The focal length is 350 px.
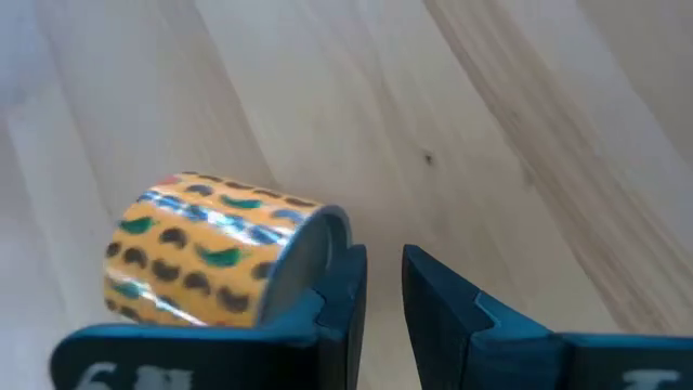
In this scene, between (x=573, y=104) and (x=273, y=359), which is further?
(x=573, y=104)

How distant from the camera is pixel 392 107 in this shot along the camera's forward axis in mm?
147

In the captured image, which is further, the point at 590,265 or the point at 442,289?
the point at 590,265

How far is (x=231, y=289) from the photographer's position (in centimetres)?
8.8

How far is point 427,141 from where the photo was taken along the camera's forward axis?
0.143 metres

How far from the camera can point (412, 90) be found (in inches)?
5.74

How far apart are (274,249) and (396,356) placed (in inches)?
3.21

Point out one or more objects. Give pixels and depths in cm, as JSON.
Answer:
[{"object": "yellow can", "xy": [211, 265], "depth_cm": 9.1}]

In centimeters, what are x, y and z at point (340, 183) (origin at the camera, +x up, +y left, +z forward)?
(0.6, 0.4, 15.1)

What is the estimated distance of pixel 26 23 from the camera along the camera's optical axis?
0.210m

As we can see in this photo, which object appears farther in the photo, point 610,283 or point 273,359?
point 610,283

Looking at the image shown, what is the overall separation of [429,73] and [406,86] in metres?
0.010

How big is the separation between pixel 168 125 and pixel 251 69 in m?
0.053

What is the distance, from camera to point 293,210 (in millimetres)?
103

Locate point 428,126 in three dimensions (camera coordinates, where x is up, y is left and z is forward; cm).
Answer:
(2.9, -3.2, 14.3)

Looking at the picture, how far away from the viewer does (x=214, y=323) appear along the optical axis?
0.088 m

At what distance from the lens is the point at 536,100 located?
0.436ft

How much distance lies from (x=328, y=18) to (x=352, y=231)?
0.314 feet
